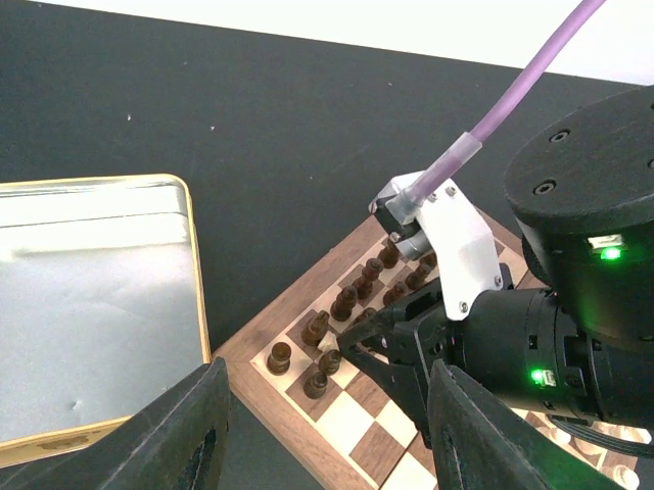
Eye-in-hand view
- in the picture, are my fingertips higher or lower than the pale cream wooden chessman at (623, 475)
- higher
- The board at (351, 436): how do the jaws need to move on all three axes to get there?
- right by 0.5 inches / down by 6.5 inches / forward by 4.7 inches
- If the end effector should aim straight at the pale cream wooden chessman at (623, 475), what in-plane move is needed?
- right by 8.6 inches / down by 8.3 inches
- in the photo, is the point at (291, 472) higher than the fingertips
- no
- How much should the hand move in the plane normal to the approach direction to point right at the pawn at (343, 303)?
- right by 0.3 inches / down by 3.7 inches
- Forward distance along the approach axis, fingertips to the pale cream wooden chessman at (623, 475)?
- 4.9 inches
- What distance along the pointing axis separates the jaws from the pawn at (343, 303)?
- 7.0 inches
